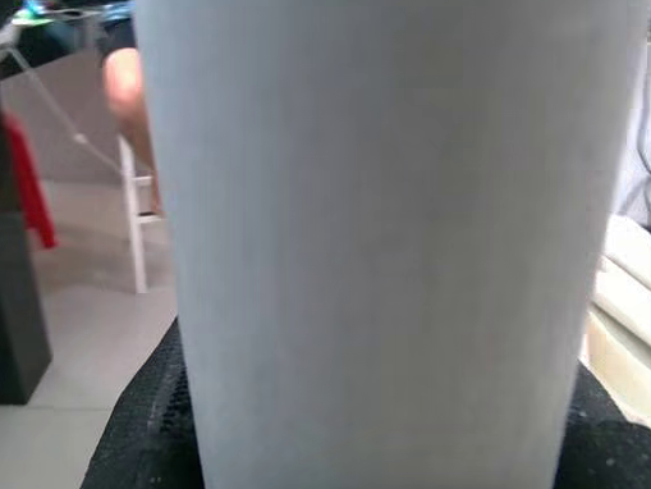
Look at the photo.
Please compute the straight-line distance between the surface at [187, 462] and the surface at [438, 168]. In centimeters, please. 4.5 centimetres
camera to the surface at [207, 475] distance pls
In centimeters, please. 6.1 centimetres
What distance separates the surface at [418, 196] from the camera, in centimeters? 4.7 centimetres
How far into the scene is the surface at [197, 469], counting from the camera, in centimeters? 6.2 centimetres
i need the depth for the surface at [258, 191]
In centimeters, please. 4.9 centimetres
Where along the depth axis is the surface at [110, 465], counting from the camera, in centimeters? 6.0 centimetres
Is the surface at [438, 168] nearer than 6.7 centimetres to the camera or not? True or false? true
